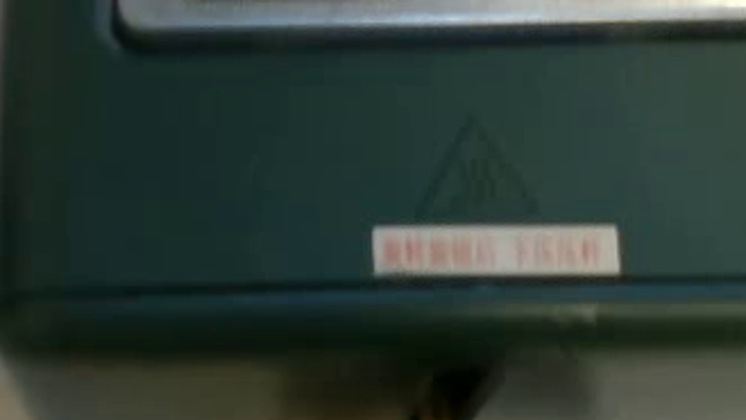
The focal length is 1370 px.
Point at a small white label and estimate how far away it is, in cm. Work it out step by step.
Location: (404, 250)
Edge pixels: (373, 250), (620, 250)
Span in the image = 620 - 373 = 247 px
Physical span ≈ 3.1 cm
Distance = focal length · physical span / span in the image = 1370 · 3.1 / 247 = 17.2 cm
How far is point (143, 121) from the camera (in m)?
0.18
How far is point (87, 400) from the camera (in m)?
0.20
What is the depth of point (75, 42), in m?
0.18
